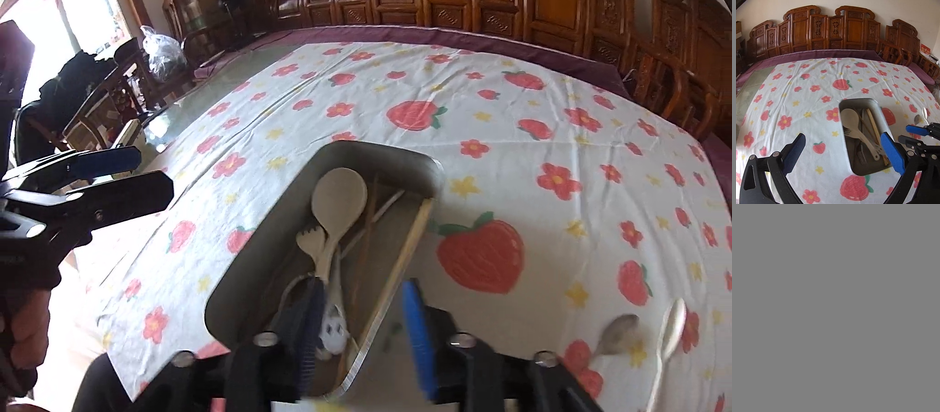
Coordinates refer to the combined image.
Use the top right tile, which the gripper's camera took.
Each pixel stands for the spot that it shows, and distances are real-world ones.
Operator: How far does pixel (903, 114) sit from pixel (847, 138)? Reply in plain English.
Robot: It's about 247 mm.
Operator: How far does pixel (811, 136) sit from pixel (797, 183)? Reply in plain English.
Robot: It's about 145 mm.
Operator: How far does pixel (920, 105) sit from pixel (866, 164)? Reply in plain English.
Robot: It's about 395 mm.
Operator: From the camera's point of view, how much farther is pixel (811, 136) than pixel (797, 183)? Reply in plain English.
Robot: The gap is 96 mm.
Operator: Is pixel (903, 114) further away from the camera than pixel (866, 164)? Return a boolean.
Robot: true
